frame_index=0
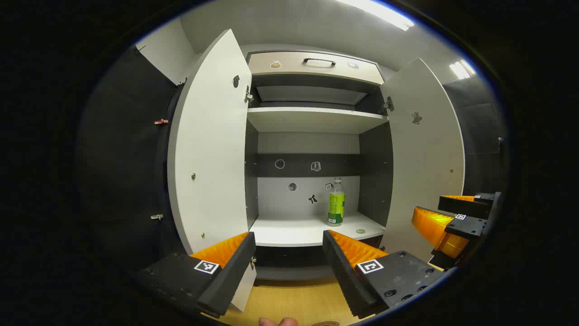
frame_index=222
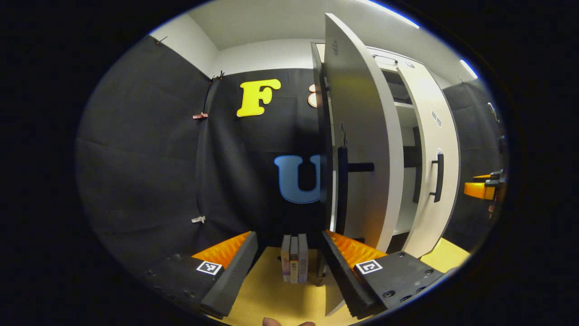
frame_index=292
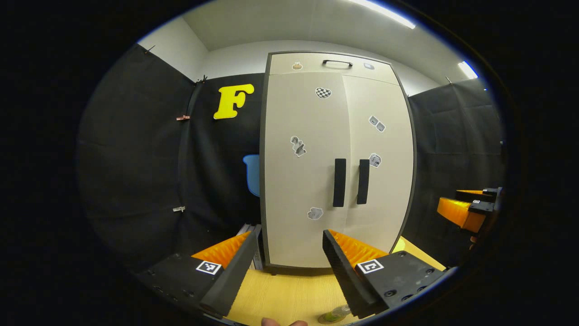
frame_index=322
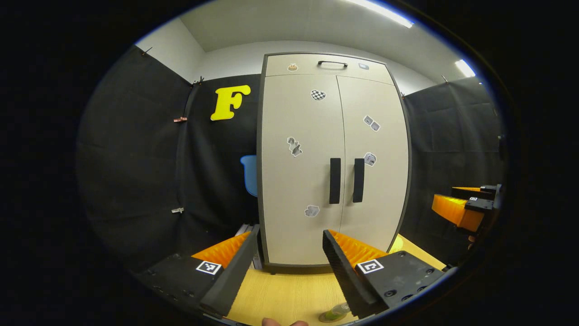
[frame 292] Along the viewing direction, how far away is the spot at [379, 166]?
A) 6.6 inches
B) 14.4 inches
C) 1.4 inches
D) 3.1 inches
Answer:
B) 14.4 inches
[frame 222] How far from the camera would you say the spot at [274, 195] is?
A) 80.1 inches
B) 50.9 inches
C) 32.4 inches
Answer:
C) 32.4 inches
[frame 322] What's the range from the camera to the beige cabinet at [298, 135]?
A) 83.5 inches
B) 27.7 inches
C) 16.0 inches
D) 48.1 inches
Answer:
C) 16.0 inches
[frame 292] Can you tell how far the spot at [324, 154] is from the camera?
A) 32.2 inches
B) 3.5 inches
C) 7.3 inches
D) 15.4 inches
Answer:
D) 15.4 inches
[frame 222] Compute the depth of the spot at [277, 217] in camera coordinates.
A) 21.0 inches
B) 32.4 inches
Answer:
B) 32.4 inches
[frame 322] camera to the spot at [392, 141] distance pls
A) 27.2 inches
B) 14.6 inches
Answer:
B) 14.6 inches
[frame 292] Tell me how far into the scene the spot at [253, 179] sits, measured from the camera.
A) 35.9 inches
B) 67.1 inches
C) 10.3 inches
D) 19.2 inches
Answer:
A) 35.9 inches
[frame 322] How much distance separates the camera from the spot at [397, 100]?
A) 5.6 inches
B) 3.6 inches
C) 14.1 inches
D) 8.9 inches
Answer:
C) 14.1 inches
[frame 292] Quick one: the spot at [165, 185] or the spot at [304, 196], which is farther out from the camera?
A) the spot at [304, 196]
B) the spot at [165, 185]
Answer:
B) the spot at [165, 185]
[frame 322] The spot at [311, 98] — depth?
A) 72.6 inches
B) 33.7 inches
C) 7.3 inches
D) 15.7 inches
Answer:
D) 15.7 inches
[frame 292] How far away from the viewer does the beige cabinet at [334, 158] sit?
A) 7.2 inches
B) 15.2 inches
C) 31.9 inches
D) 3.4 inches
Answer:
B) 15.2 inches
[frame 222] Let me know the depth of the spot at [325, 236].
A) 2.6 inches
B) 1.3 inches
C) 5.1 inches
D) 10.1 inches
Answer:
C) 5.1 inches
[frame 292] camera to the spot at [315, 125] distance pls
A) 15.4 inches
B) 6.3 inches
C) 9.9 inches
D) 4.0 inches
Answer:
A) 15.4 inches
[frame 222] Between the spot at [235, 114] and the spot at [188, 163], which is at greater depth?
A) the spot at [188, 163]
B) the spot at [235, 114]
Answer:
B) the spot at [235, 114]
